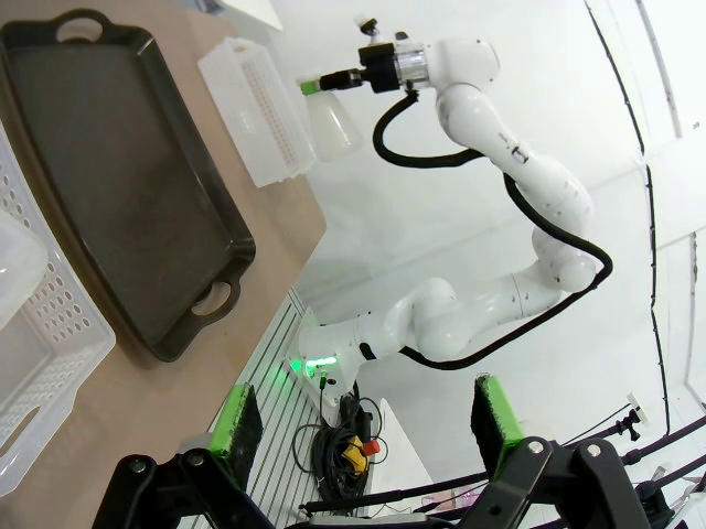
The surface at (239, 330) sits 0.522 meters from the camera.
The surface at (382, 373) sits 1.964 meters from the camera.
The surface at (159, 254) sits 0.418 meters from the camera.
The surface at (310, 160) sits 0.798 meters from the camera.
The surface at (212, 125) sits 0.636 meters from the camera.
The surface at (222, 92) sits 0.648 meters from the camera.
